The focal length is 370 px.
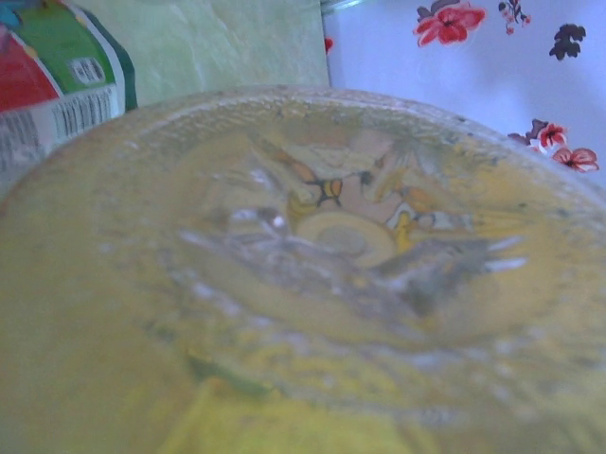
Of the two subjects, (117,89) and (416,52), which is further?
(416,52)

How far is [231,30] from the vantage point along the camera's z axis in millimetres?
370

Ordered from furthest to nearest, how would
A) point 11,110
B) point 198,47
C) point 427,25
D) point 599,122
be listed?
point 427,25 → point 599,122 → point 198,47 → point 11,110

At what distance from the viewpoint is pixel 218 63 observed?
339 millimetres

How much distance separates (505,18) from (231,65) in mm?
529

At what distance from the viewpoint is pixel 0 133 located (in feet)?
0.370

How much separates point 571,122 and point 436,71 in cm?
23.5

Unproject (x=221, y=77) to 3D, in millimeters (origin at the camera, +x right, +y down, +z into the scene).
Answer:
(-76, -138, 342)

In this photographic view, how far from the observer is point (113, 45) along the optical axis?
6.02 inches

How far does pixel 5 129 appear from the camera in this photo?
11.4 centimetres

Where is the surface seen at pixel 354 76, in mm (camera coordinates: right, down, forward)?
(101, -296, 727)

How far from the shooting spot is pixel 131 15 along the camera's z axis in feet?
0.807

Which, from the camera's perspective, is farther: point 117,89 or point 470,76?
point 470,76

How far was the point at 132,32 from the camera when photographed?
0.245 meters

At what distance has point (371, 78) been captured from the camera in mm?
715

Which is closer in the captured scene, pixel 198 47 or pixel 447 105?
pixel 198 47

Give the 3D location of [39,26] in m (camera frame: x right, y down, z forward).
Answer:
(-0.092, -0.070, 0.129)

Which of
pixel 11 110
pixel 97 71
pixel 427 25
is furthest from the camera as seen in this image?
pixel 427 25

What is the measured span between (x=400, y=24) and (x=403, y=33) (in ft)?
0.066

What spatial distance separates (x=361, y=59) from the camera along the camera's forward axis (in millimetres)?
721

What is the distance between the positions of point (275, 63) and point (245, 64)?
83 mm

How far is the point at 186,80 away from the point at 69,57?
0.170 meters

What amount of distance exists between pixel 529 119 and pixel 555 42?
0.127m
